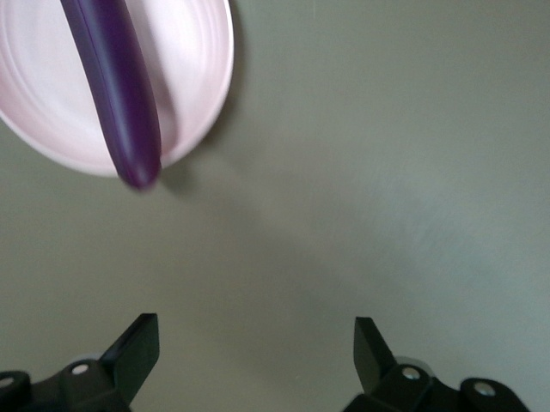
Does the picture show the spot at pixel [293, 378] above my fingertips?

No.

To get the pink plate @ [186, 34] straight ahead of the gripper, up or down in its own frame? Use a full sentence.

In the gripper's own frame, the vertical direction toward the pink plate @ [186, 34] is up.

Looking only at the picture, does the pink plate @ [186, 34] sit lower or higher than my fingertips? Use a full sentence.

The pink plate @ [186, 34] is higher in the picture.

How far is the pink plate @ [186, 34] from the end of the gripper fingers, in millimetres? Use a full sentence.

The pink plate @ [186, 34] lies roughly 223 mm from the fingertips.

